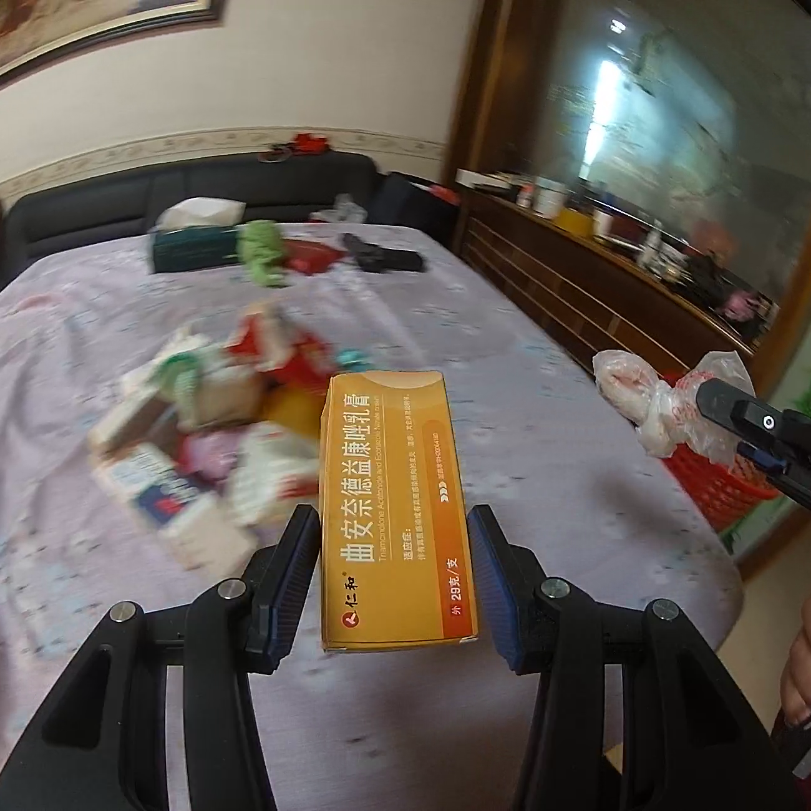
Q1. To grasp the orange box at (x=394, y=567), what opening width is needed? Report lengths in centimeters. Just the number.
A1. 4.6

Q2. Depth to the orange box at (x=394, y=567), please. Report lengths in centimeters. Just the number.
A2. 10.6

